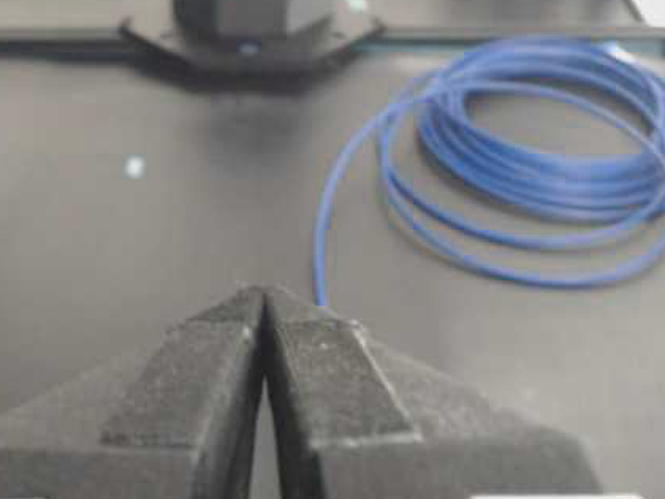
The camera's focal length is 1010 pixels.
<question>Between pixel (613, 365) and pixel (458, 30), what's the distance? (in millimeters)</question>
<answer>Just about 358 millimeters.</answer>
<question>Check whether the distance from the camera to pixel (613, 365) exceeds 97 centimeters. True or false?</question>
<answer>False</answer>
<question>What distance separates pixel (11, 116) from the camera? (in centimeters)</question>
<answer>The depth is 70.7 centimeters.</answer>
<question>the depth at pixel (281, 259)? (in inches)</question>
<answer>22.5 inches, roughly.</answer>
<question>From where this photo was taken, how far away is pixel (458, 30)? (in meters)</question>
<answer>0.796 meters or so.</answer>
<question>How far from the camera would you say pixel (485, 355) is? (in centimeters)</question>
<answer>Approximately 52.4 centimeters.</answer>
